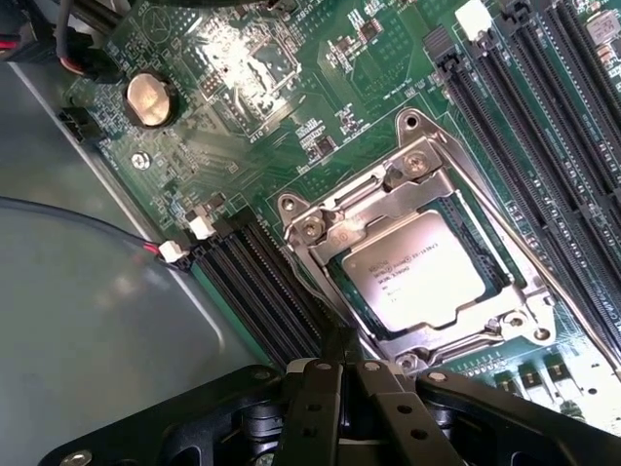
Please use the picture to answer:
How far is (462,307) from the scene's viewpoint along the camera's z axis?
0.14 meters

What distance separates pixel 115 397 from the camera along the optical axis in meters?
0.13

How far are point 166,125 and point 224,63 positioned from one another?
0.04m

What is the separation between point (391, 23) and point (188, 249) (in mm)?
113

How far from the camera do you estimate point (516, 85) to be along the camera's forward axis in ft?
0.39

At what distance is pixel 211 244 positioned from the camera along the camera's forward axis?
0.16 meters

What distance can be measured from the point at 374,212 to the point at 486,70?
58 mm

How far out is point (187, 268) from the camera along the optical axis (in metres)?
0.17

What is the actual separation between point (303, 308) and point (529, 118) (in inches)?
4.43

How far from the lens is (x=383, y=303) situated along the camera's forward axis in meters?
0.15

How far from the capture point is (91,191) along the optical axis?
16.5 cm

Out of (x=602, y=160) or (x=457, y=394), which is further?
(x=602, y=160)

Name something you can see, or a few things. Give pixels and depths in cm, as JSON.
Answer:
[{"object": "coin battery", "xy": [152, 99], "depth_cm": 15.3}, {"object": "green motherboard", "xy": [252, 127], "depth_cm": 15.1}, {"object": "cpu", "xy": [417, 274], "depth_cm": 14.4}]

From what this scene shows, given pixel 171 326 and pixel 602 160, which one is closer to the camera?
pixel 602 160

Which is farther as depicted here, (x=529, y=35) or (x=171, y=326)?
(x=171, y=326)

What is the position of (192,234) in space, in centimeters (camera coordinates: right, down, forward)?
(-4.8, 0.1, 15.7)

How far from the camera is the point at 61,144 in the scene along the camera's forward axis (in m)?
0.16

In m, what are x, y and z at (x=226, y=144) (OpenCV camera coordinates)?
(-0.034, -0.036, 0.157)
